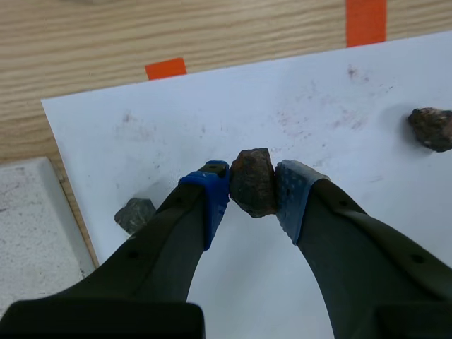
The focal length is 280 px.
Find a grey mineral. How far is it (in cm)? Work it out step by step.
Position in the image: (135, 213)
Endpoints: (122, 227), (149, 200)
Apparent size = sqrt((149 - 122)^2 + (227 - 200)^2) = 38 px
Physical size ≈ 2.1 cm
Distance from the camera = focal length * physical size / apparent size = 280 * 2.1 / 38 = 15.5 cm
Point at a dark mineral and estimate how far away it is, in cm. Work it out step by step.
Position in the image: (431, 129)
Endpoints: (429, 107), (429, 148)
Apparent size = 148 - 107 = 41 px
Physical size ≈ 2.2 cm
Distance from the camera = focal length * physical size / apparent size = 280 * 2.2 / 41 = 15.0 cm
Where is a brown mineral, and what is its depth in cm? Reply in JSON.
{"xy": [252, 176], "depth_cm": 13.2}
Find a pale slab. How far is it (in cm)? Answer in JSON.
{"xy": [34, 234], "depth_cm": 15.7}
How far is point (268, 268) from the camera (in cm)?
18.4
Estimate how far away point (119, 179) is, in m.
0.161
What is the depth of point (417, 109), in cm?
14.6
